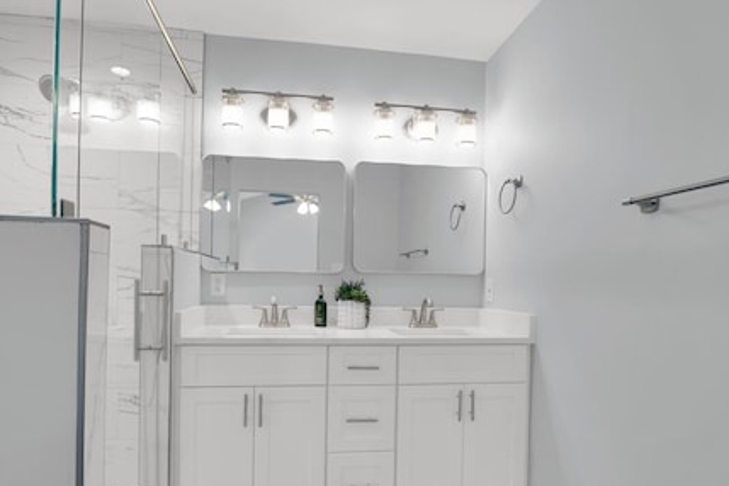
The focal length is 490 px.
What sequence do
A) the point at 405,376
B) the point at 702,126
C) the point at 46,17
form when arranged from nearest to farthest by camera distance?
the point at 46,17
the point at 702,126
the point at 405,376

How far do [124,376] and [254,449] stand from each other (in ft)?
2.36

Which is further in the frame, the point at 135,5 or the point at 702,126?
the point at 135,5

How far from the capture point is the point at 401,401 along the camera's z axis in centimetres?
209

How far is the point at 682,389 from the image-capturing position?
4.33ft

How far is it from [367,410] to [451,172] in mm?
1402

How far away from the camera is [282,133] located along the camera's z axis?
8.78 ft

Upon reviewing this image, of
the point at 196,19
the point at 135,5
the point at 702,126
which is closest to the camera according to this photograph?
the point at 702,126

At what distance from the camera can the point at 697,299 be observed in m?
1.29

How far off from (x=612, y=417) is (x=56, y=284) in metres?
1.64

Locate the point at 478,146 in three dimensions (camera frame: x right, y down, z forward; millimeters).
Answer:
(650, -537, 2858)

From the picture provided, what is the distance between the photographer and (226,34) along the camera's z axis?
8.69 feet

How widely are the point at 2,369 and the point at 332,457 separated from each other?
4.65ft

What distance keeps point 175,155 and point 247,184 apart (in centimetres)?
42

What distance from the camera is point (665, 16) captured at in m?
1.50

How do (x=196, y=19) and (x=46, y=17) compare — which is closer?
(x=46, y=17)

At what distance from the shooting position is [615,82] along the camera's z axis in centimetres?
171

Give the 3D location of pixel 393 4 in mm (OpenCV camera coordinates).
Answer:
(132, -1077, 2339)

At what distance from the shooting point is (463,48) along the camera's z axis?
273 centimetres

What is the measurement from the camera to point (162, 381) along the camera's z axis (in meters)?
1.84

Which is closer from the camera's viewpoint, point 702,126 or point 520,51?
point 702,126

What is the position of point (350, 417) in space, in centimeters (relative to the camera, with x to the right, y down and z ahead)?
(-6, 75, 205)

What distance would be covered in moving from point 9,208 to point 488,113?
2426mm
